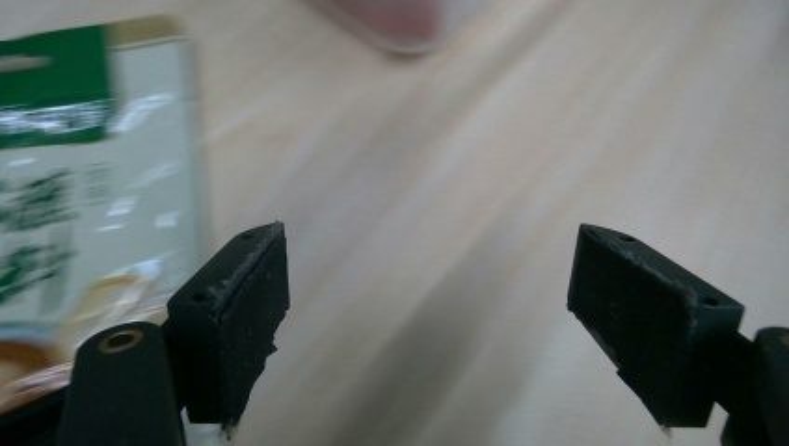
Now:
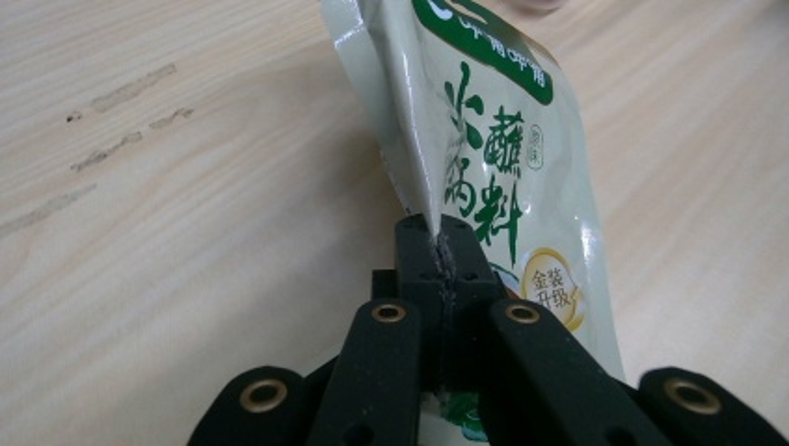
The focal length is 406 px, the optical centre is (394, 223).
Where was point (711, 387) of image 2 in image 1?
on the gripper
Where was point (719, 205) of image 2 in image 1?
[748, 281]
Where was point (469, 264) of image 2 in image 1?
on the gripper
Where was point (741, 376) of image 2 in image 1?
out of view
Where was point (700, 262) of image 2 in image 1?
hidden
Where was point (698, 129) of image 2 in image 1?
[703, 171]
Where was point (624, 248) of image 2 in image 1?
hidden
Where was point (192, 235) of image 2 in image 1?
out of view
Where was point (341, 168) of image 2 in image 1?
hidden
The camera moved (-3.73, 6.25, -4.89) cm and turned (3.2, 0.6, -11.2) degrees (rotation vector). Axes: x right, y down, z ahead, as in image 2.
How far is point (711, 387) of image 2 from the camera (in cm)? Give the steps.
In image 1: it moves with the camera, so can't triangulate
Depth ~ 5.7 cm
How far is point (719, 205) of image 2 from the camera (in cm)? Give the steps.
In image 1: (748, 281)
Lens distortion: small
Without the rotation = (748, 281) rotated by (-3.2, -0.6, 11.2) degrees = (725, 372)
Shift in y = 372 - 205 = 167 px
Pixels from centre = 372 - 223 = 149 px
Depth = (focal length * move down - pixels from centre * move ahead) / shift = (406 * 6.25 - 149 * (-4.89)) / 167 = (2537.5 - (-728.61)) / 167 = 3266.11 / 167 = 19.6 cm
